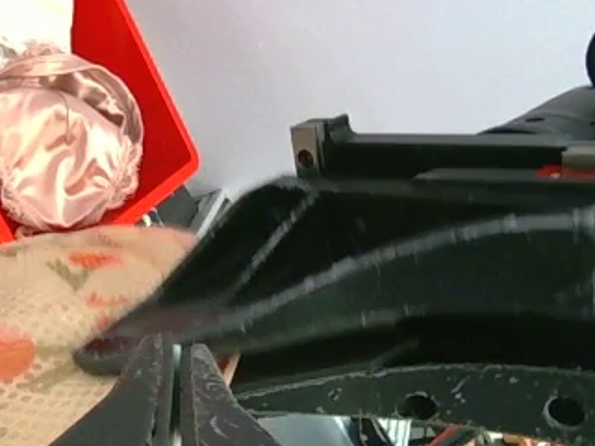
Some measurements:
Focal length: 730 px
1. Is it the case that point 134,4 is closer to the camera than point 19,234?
nope
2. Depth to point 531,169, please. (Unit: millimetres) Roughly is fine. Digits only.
185
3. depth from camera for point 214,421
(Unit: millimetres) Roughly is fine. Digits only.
98
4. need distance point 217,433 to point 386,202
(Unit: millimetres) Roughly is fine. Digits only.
100
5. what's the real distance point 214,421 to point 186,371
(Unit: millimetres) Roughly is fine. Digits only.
27
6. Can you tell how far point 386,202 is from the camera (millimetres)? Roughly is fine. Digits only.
182
